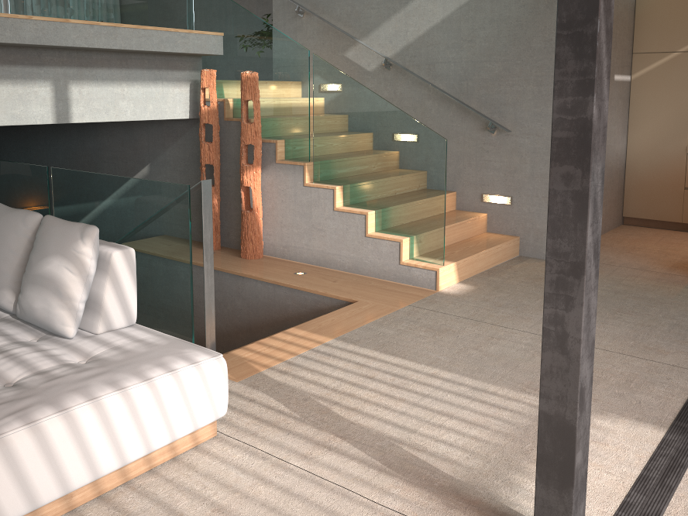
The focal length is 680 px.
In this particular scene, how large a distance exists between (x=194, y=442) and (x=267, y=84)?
374 centimetres

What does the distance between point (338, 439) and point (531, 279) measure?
2.91 meters

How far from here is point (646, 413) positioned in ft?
10.6

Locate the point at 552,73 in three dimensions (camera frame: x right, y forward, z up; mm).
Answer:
(1755, 5648, 1547)

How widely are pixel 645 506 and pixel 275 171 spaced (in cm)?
408

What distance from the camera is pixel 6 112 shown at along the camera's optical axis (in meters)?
4.89

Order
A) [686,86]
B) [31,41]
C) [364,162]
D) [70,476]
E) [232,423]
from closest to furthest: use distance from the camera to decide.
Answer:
[70,476], [232,423], [31,41], [364,162], [686,86]

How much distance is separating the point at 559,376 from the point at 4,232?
2.65 m

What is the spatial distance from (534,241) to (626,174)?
2.09m

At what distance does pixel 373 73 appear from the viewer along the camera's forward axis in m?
6.75

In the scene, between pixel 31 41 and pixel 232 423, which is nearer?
pixel 232 423

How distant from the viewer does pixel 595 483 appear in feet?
8.79

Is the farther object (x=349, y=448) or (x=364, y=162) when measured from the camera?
(x=364, y=162)

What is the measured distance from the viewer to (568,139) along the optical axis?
1.95 m

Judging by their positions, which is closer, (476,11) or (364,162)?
(364,162)

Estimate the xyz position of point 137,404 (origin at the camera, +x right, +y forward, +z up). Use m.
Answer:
(-0.76, 2.57, -0.53)

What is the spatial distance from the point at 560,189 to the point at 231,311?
4103 mm

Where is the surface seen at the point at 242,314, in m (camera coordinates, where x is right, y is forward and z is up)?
(-0.82, 5.65, -0.46)

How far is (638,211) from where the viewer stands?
24.3ft

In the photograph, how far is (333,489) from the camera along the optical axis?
104 inches

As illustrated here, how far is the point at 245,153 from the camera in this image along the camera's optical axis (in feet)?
19.3

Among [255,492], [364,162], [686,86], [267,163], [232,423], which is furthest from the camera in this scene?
[686,86]

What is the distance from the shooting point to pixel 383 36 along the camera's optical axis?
21.6ft
